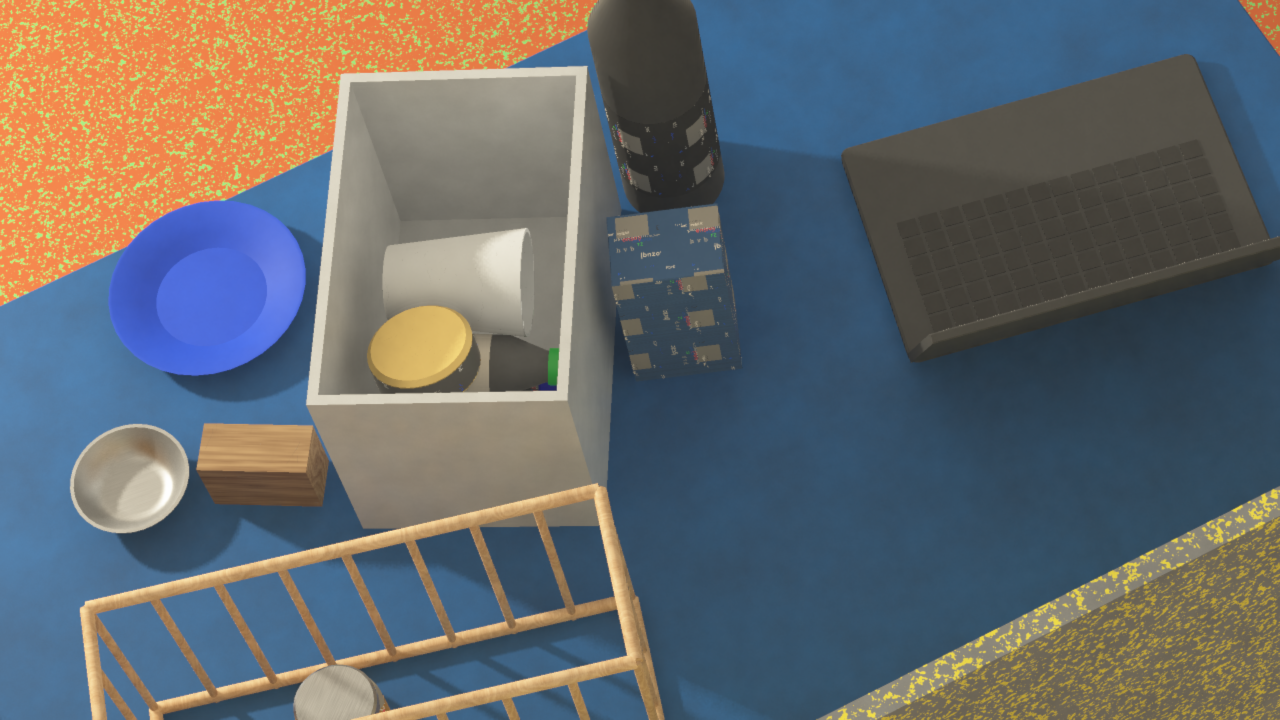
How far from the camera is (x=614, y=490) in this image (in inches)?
98.88

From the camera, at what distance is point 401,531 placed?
2279mm

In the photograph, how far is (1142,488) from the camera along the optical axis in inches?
96.71

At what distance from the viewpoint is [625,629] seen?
222.0cm

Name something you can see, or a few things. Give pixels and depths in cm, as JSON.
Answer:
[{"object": "can", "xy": [424, 352], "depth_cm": 239.1}, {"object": "block", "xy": [263, 464], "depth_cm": 248.9}]

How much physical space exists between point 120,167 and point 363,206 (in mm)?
1357

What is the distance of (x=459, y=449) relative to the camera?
2.386 m

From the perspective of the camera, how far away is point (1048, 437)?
248.8 centimetres

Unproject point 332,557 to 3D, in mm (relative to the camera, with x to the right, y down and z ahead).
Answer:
(-228, 146, 2280)

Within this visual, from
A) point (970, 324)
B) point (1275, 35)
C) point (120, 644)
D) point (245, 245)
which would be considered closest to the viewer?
point (970, 324)

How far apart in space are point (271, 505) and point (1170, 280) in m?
0.756

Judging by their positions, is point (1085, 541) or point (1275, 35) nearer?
point (1085, 541)

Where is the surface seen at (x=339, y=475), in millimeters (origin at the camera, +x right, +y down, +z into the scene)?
(-238, 91, 2436)

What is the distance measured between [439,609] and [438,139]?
402 millimetres

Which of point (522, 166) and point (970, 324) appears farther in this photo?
point (522, 166)

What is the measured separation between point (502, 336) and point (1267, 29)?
5.093ft

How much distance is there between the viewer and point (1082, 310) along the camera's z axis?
2.459 meters

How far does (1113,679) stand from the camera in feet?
7.531
